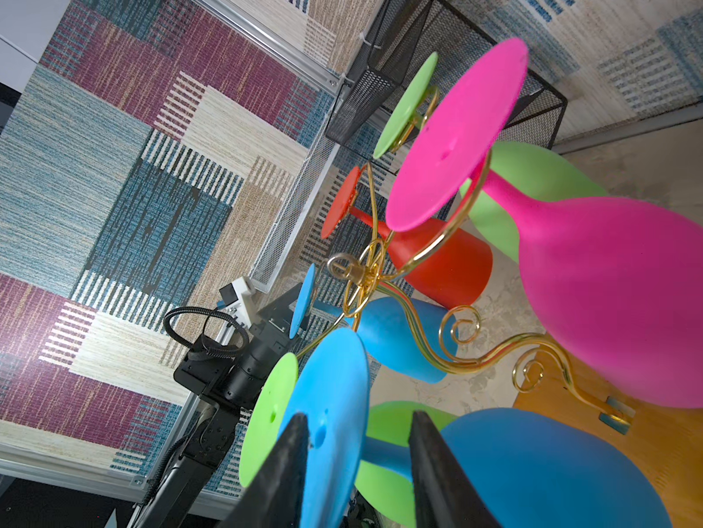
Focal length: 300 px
Question: need distance the spot at [549, 402] to the spot at [68, 334]
(in centimetres) Tell me briefly.
Answer: About 92 cm apart.

Question: Assess if the spot at [549, 402] is at a larger distance from the camera than the spot at [379, 287]. Answer yes or no.
Answer: Yes.

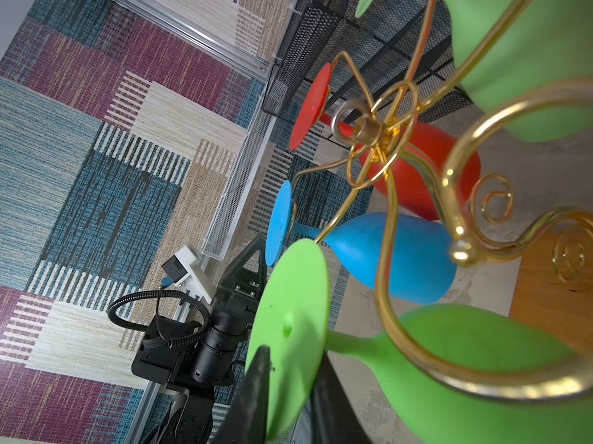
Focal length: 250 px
Question: need distance the spot at [33, 108] to the spot at [85, 194]
(in centimetres) Tell me briefly.
Answer: About 21 cm apart.

Question: Assess if the spot at [211, 94] is at a larger distance from the camera than the spot at [85, 194]. Answer yes or no.
Answer: Yes.

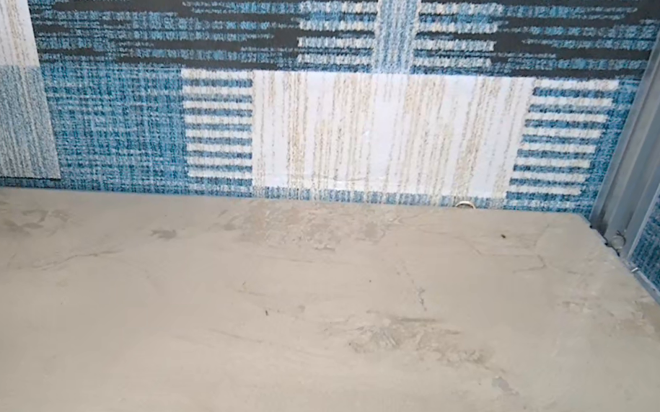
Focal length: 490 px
Question: need distance the spot at [401, 95] to the spot at [467, 88]
(in centimetres) Tell me briefly.
Answer: About 6 cm apart.

Question: Assess if the spot at [401, 95] is at a larger distance from the camera than the spot at [250, 271]. Answer yes or no.
Answer: Yes.

